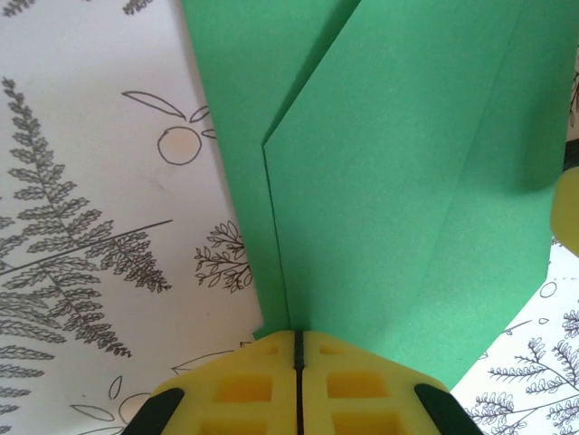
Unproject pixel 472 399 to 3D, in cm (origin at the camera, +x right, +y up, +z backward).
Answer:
(6.2, -6.2, -12.0)

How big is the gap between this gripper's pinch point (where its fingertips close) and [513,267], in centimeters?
6.6

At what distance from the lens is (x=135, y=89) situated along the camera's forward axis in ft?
0.221

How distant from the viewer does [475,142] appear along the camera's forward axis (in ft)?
0.280

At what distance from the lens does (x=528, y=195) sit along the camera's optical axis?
0.094 m

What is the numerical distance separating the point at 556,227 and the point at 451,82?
39 mm

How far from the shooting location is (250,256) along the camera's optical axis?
0.082m

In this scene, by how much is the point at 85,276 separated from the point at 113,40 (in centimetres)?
4.8

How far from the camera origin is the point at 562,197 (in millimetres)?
75

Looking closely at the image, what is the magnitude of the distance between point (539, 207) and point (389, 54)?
0.203 ft

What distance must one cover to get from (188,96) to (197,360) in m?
0.063

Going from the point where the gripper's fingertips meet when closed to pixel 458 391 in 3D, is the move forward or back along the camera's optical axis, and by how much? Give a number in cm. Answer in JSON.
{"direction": "forward", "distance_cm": 2.3}

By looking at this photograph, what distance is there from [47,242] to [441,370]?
113 mm

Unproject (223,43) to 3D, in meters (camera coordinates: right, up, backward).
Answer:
(-0.013, 0.033, -0.067)

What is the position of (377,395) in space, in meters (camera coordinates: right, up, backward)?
(0.016, -0.034, -0.067)

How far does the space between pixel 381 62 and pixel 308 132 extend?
0.021m

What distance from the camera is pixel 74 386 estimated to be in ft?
0.270

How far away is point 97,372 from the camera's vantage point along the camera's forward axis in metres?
0.082

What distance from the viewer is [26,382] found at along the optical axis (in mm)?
79

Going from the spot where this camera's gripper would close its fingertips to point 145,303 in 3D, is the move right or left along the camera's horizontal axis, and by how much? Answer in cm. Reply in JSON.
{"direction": "left", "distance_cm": 3.6}

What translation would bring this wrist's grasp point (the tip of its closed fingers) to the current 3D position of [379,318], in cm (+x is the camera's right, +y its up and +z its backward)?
(2.2, 0.7, -0.2)

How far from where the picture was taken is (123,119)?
0.068 meters
